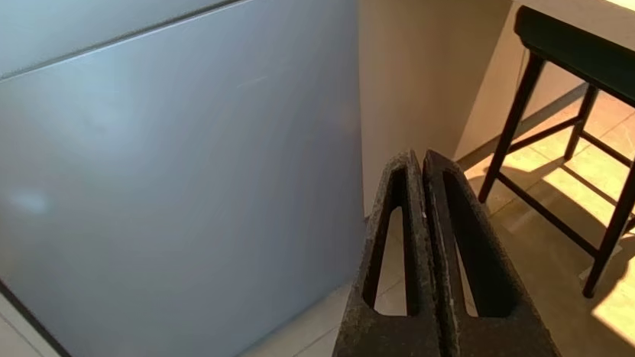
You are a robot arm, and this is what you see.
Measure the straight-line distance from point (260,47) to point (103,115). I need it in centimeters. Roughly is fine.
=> I'd say 23 centimeters.
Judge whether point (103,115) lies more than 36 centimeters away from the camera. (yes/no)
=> yes
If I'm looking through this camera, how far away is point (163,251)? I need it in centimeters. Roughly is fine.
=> About 84 centimeters from the camera.
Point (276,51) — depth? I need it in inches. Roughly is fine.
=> I'd say 30 inches.
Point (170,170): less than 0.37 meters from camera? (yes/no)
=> no
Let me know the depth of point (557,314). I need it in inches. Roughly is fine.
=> 44 inches, roughly.
